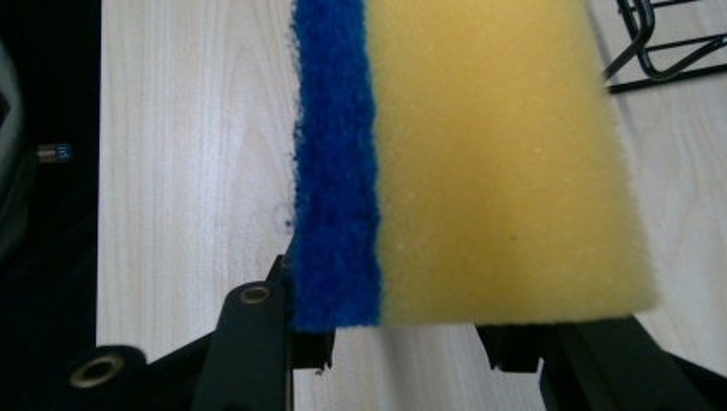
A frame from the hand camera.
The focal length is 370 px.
> I need the actual distance from the spot at pixel (270, 79) to the spot at pixel (150, 107), not the on-screen one.
Around 2.2 inches.
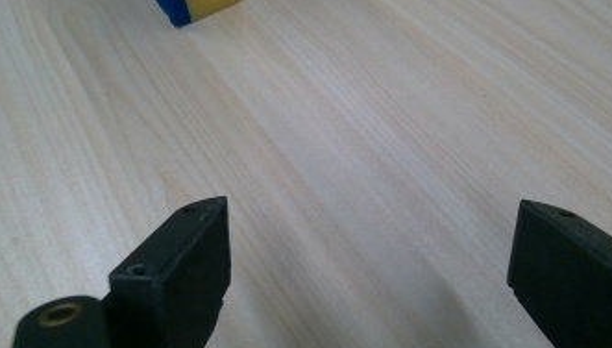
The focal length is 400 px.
> I need the actual distance from the spot at pixel (387, 341) to the spot at pixel (152, 330), not the on-screen one.
Around 2.9 inches.
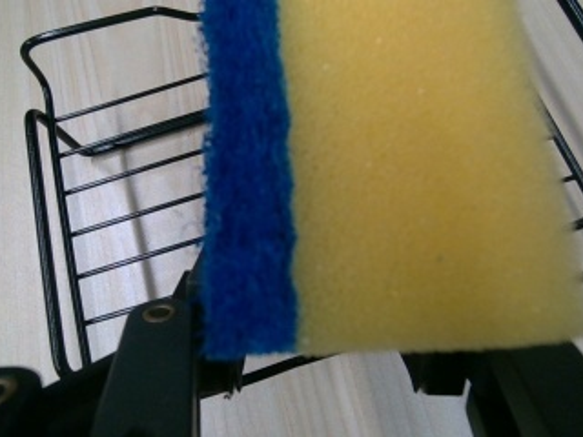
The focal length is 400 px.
> I need the actual distance from the spot at pixel (445, 368) to the spot at pixel (175, 51), not the on-screen one.
Around 8.1 inches.
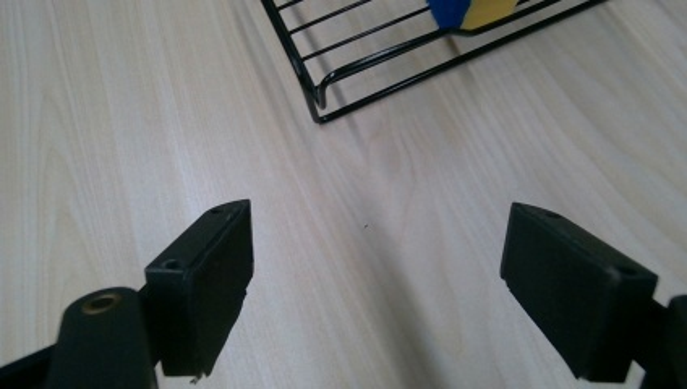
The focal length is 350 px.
> I need the actual distance from the spot at pixel (59, 136) to the spot at pixel (264, 190), not the on-screen one.
Around 5.4 inches.
